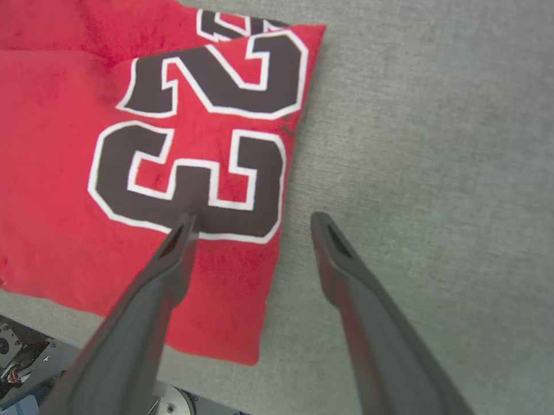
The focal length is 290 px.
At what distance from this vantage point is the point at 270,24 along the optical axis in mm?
128

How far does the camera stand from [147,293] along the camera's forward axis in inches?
2.76

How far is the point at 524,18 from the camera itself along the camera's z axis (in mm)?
128

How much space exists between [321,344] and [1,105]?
19.6 cm

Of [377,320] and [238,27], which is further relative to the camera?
[238,27]

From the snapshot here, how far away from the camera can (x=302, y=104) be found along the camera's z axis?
115mm

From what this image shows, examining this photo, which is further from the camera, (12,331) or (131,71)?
(12,331)

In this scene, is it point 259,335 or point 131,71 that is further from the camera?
point 259,335

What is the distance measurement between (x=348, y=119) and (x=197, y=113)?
0.224 ft

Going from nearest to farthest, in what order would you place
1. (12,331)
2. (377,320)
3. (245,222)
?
(377,320) < (245,222) < (12,331)

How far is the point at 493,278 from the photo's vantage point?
0.438 feet

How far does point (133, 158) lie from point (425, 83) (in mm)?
132

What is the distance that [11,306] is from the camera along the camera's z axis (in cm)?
16.9

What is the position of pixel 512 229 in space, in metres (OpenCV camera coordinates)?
(0.104, 0.010, 0.132)

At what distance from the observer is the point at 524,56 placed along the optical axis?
12.8 cm

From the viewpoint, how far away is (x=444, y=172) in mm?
132

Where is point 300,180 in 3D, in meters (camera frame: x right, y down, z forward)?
(0.011, -0.013, 0.137)

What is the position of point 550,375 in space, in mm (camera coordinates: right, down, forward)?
(127, 78, 134)

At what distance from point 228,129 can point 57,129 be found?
0.080 m

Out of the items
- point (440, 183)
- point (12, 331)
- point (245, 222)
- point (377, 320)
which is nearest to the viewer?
point (377, 320)

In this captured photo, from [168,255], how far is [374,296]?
59 millimetres

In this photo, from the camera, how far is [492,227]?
0.132 meters

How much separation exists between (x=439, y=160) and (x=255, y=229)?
88 mm
